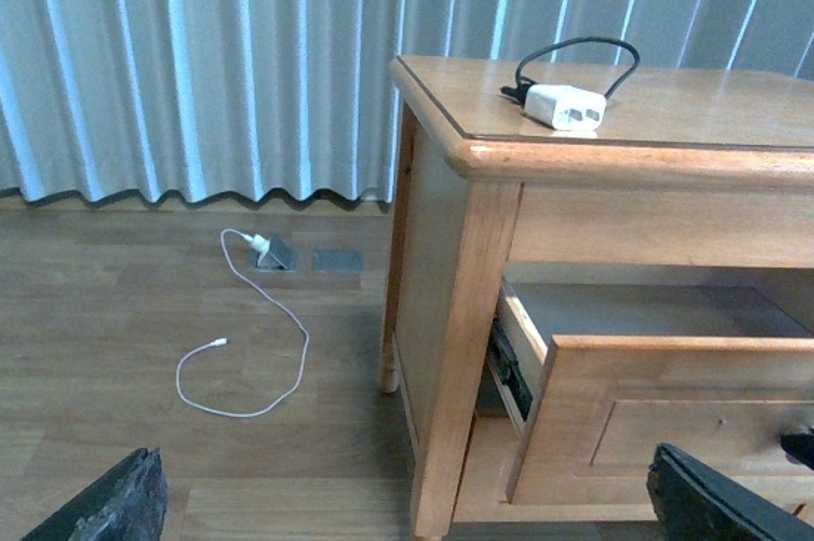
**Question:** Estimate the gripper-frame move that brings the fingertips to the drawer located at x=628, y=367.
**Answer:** 17.4 centimeters right, 12.4 centimeters down and 24.1 centimeters forward

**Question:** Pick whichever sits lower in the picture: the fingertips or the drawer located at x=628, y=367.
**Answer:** The fingertips

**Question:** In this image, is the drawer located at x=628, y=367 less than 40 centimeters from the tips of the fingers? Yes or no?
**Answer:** Yes

